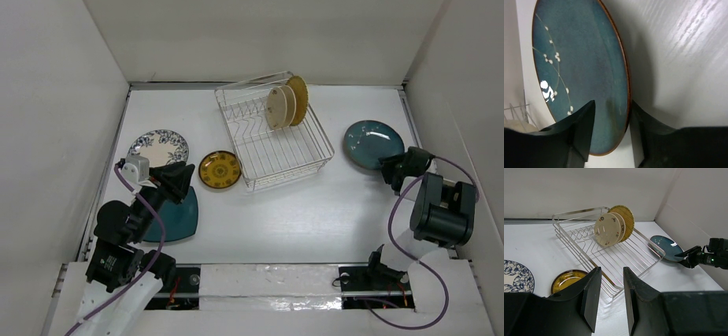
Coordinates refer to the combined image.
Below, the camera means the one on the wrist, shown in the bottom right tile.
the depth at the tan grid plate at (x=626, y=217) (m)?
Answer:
Approx. 0.629 m.
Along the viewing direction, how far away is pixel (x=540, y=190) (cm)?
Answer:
Approx. 57.9 cm.
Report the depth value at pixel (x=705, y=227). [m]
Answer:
Approx. 0.785 m.
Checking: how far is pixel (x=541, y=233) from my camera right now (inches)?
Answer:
Approx. 23.5 in.
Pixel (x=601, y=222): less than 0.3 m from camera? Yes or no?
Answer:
No.
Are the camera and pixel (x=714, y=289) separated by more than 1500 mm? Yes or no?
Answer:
No.
